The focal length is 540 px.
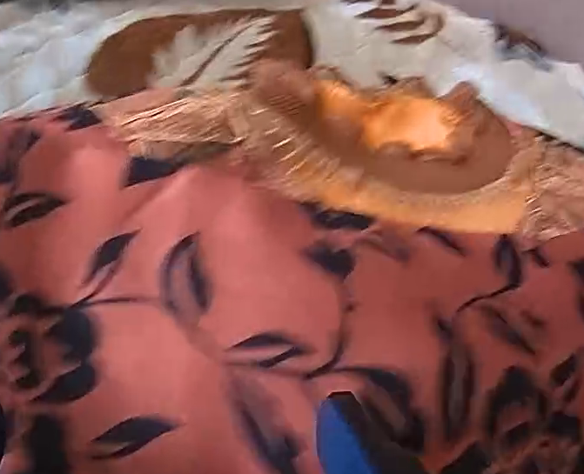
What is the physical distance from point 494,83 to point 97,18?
309 millimetres

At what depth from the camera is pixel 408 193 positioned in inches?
9.89

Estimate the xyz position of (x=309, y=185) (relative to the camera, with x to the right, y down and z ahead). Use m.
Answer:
(0.008, -0.022, 0.233)

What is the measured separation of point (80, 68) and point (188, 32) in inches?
3.26

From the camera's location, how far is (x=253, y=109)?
255mm

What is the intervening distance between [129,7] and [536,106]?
324 millimetres

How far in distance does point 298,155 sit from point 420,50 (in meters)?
0.224

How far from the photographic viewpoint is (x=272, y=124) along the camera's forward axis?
0.253 metres

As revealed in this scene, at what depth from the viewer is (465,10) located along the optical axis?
46.5 cm

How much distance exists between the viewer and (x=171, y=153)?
0.218m

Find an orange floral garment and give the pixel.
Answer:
(159, 290)

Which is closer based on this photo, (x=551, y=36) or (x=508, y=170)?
(x=508, y=170)

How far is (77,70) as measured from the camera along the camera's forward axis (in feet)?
0.880

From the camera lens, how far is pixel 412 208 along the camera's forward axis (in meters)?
0.246

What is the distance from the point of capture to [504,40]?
46.3 cm

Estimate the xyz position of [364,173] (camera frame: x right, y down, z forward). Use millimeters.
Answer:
(35, -30, 252)

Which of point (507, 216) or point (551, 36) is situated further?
point (551, 36)
